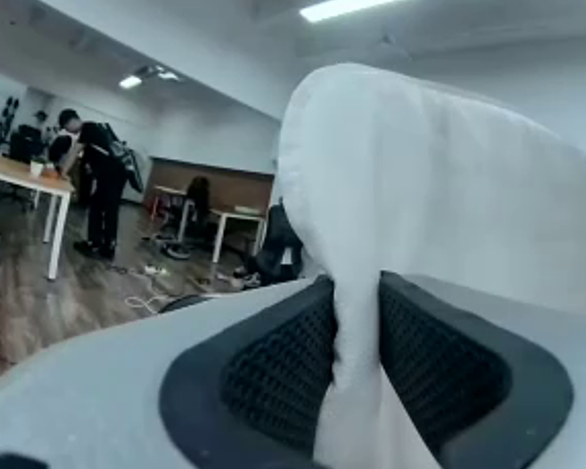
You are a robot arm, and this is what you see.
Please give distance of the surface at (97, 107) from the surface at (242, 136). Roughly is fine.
3.2 m
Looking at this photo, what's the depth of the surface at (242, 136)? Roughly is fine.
5.3 m
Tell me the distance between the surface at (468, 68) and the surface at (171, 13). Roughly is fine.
3.3 m
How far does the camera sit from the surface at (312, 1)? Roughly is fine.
2.6 m
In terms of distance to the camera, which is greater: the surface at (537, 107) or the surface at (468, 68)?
The surface at (468, 68)
